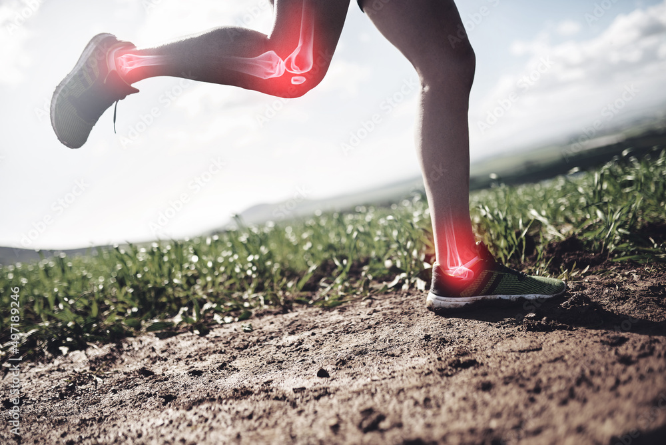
The width across the black and green sneaker near (488, 284) works out to 0.115 m.
The 3D distance between the black and green sneaker near (488, 284) and the white shoe sole near (468, 301) comes to 0.053 m.
The range from the camera to the white shoe sole near (468, 301) is 0.886 m.
